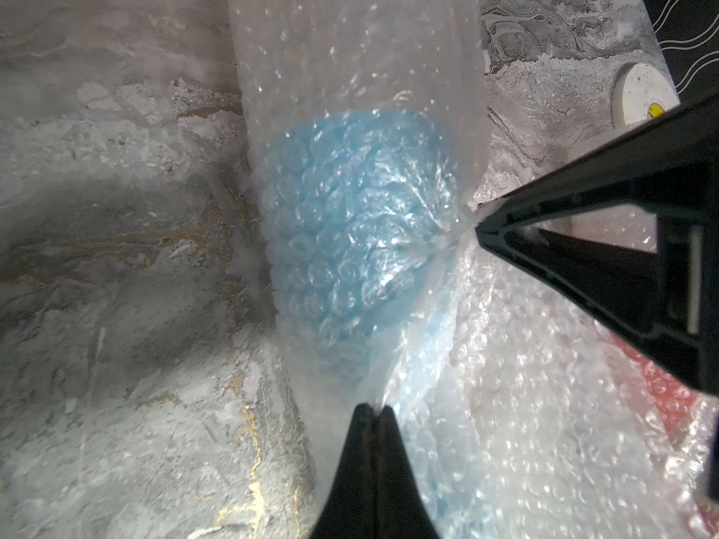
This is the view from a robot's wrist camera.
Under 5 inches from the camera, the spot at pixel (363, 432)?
yes
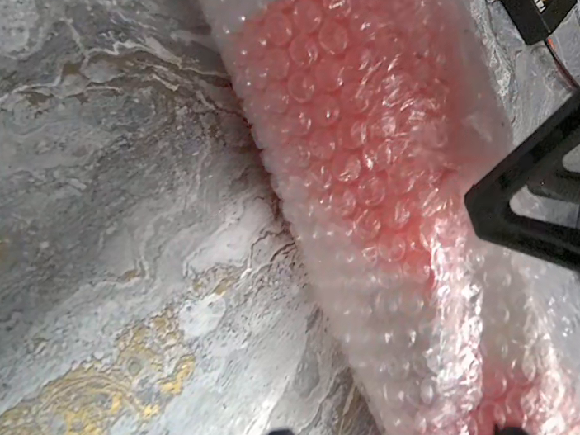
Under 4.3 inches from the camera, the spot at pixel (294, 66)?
no
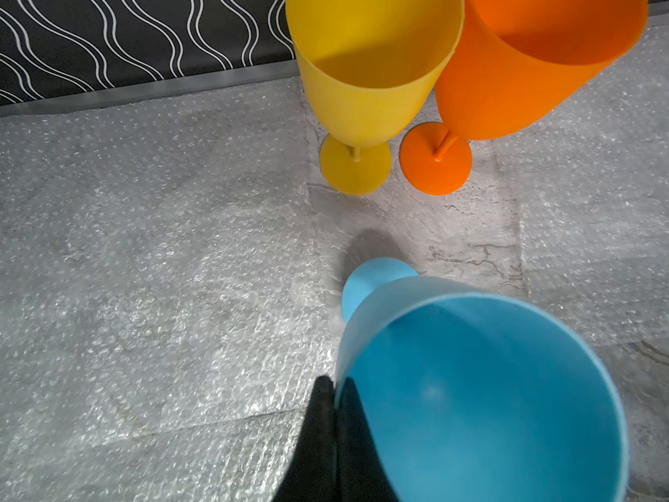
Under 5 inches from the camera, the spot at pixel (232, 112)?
no
